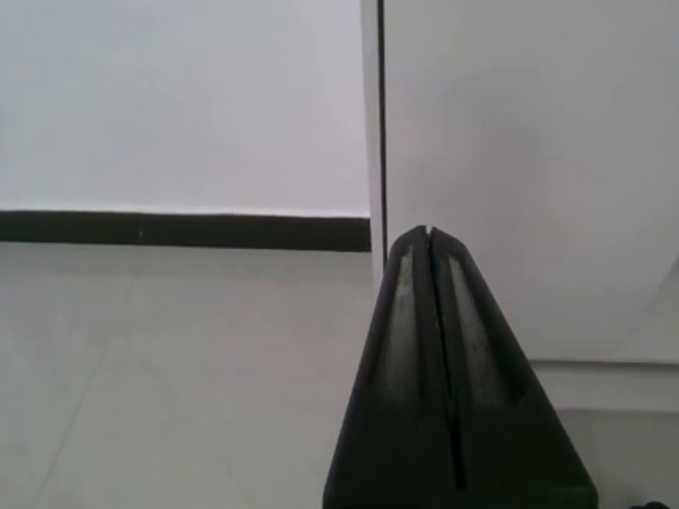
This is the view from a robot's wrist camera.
**Question:** what depth is the spot at (630, 319) at
Answer in a sentence.
**Answer:** The depth is 37.7 centimeters.

**Question:** Looking at this photo, is the spot at (59, 10) farther from the camera than the spot at (289, 326)? Return a boolean.
**Answer:** False

**Question:** What distance separates the spot at (0, 81) from the camera? Tell me briefly.
**Answer:** Depth: 54.9 centimeters.

**Question:** What is the distance between the camera and the spot at (161, 475)? Answer in a sentence.
**Answer:** I'd estimate 52.4 centimeters.

**Question:** What's the length of the vector from the spot at (289, 326) to the spot at (578, 35)? Answer in a sentence.
**Answer:** They're about 45.8 centimeters apart.

